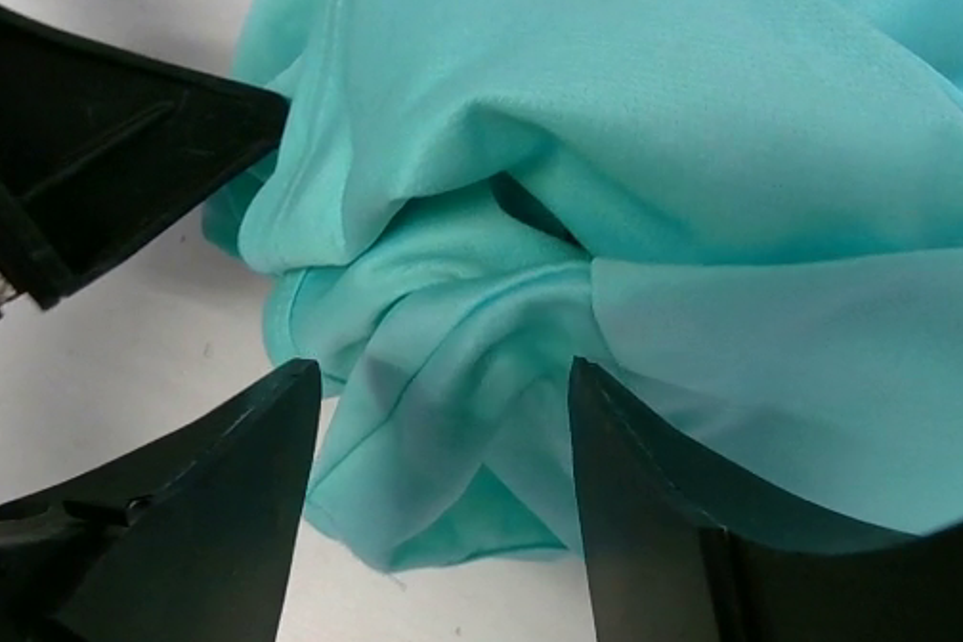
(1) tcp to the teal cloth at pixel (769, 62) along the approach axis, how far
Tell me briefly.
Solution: Still 4.1 cm.
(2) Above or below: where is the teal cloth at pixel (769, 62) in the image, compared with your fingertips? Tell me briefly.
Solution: The teal cloth at pixel (769, 62) appears above the fingertips in the image.
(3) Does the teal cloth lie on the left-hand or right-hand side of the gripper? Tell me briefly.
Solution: Looks like right.
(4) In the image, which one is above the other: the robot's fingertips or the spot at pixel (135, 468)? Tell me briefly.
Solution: In the image, the robot's fingertips are above the spot at pixel (135, 468).
